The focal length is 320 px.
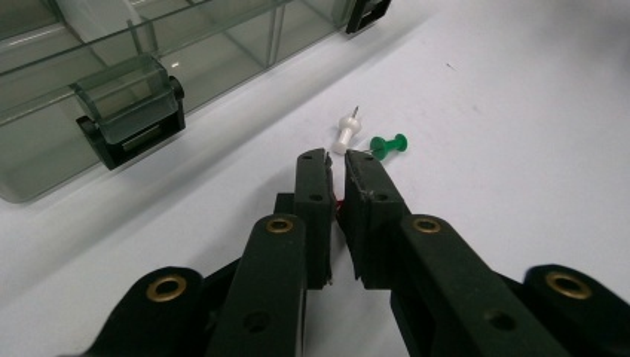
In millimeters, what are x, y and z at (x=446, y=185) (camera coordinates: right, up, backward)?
(52, -3, -128)

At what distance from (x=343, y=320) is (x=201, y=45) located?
0.09 metres

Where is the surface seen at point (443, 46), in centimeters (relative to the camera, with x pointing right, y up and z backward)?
(6.9, 7.1, -17.3)

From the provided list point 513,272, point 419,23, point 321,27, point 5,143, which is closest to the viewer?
point 5,143

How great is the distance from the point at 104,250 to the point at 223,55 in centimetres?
6.9

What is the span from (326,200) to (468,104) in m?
0.11

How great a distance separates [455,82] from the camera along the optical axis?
0.526 feet

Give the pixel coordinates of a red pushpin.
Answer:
(338, 210)

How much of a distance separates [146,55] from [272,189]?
5.3 centimetres

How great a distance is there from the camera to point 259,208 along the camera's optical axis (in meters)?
0.10

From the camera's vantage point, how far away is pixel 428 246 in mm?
63

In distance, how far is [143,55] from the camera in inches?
3.15

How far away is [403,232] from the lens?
0.07 meters

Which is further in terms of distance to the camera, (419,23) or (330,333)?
(419,23)

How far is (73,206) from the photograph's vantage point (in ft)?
0.30

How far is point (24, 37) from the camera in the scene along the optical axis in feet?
0.38

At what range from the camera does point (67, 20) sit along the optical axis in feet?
0.39
